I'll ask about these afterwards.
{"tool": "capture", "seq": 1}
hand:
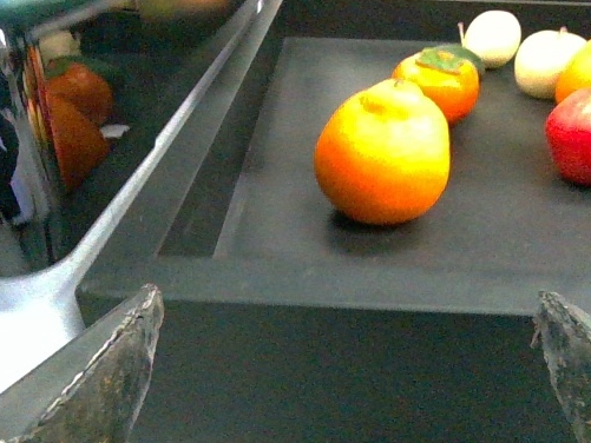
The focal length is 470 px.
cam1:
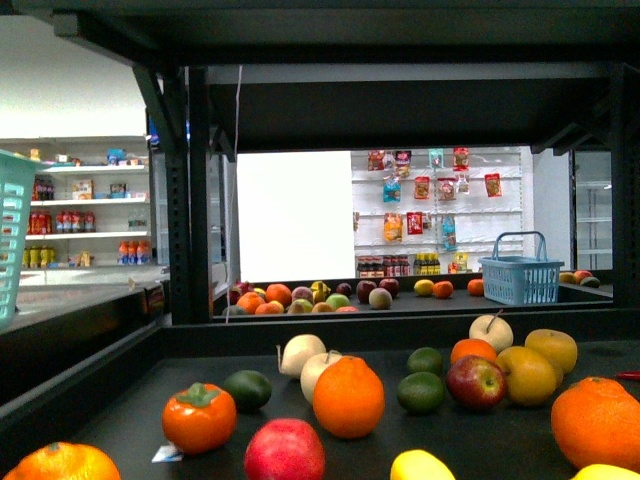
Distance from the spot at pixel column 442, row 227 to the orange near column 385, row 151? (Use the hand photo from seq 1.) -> 7 cm
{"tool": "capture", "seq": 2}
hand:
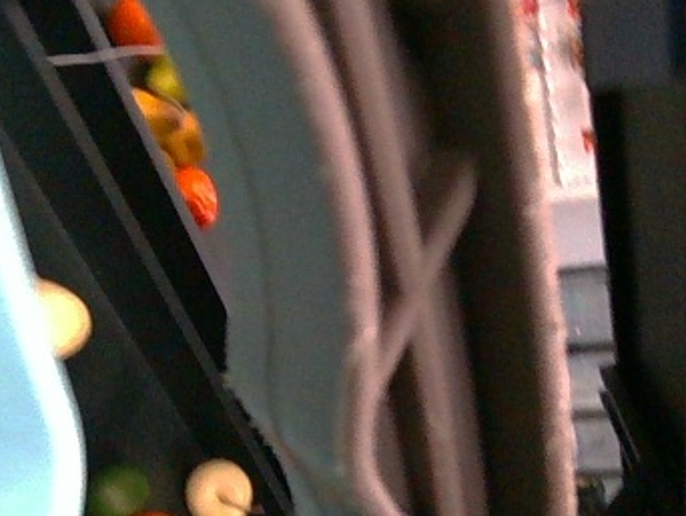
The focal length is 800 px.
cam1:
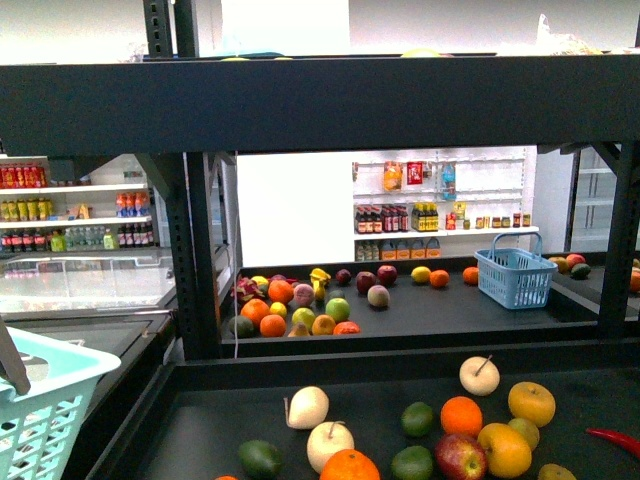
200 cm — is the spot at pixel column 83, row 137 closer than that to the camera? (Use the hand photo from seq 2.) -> Yes
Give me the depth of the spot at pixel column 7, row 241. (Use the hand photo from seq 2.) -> 24 cm
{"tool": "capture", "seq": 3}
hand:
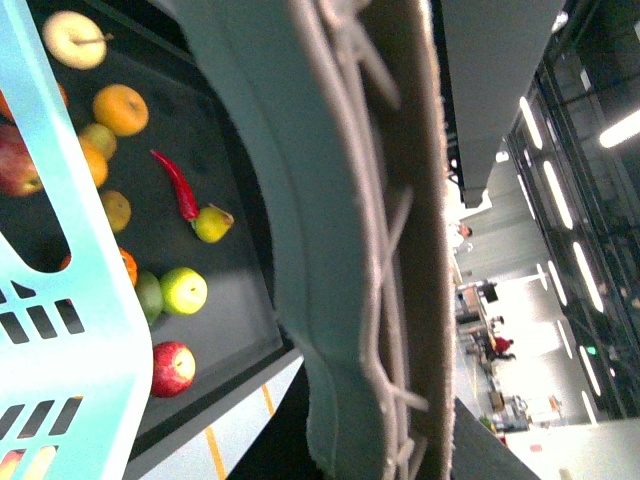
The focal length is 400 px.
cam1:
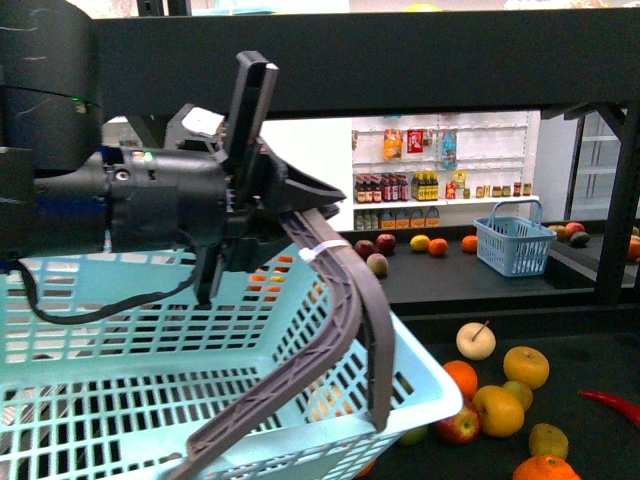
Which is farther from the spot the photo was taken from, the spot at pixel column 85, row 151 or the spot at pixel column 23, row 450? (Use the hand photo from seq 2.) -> The spot at pixel column 85, row 151
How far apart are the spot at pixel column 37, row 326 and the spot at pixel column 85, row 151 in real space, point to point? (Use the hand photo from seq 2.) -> 55 cm
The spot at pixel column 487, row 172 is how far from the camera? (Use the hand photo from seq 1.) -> 38 cm
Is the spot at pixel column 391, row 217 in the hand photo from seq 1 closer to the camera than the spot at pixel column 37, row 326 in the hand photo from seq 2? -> No
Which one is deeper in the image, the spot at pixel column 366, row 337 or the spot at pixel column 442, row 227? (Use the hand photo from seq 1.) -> The spot at pixel column 442, row 227
